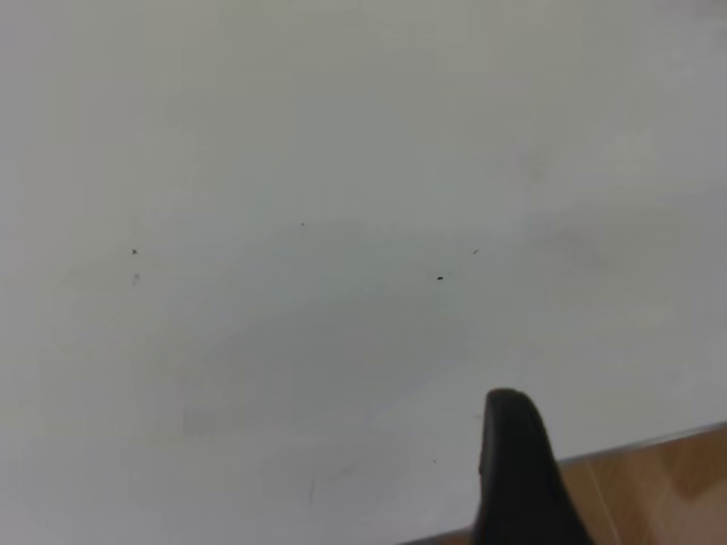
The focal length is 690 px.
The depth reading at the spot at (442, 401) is 0.433 m.
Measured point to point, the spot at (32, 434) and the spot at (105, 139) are 0.223 m apart.
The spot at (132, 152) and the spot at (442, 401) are 0.294 m apart.
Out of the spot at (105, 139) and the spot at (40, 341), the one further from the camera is the spot at (105, 139).
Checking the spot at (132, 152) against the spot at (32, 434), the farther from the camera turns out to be the spot at (132, 152).
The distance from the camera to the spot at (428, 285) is 0.468 m.
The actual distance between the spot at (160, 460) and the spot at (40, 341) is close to 0.118 m.
